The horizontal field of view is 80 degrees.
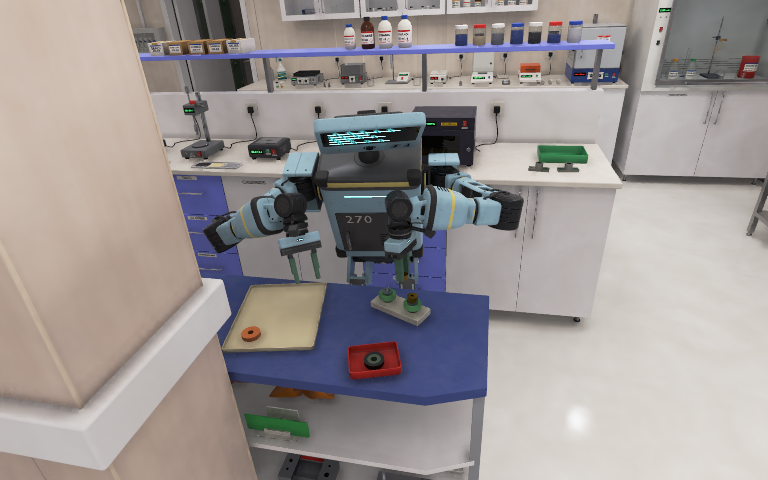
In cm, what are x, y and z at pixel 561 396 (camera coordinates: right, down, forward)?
(84.5, 74.5, 219.7)

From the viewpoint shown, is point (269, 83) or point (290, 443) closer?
point (290, 443)

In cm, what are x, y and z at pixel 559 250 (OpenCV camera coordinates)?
(91.2, 5.5, 239.7)

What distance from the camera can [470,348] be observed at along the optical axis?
121.2cm

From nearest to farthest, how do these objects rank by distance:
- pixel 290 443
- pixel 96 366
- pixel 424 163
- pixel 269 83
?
1. pixel 96 366
2. pixel 290 443
3. pixel 424 163
4. pixel 269 83

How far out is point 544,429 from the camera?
2.039 metres

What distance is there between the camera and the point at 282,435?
4.311ft

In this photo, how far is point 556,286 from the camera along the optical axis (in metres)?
2.500

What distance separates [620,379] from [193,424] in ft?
6.667

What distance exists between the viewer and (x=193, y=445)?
3.437ft

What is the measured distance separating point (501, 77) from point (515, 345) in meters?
3.137

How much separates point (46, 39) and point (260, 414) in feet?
3.625

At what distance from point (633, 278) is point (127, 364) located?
3.045m

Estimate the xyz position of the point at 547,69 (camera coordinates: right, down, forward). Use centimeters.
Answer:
(168.7, -175.9, 476.0)

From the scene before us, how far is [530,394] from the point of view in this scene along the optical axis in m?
2.217

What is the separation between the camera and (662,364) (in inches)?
92.40

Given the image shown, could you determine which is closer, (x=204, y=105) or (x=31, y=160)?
(x=31, y=160)

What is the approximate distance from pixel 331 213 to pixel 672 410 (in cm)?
179.2

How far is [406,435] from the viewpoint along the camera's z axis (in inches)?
51.29

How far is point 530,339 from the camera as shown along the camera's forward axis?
2560 millimetres

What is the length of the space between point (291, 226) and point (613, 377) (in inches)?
74.40

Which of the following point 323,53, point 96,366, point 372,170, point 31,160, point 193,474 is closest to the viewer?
point 31,160
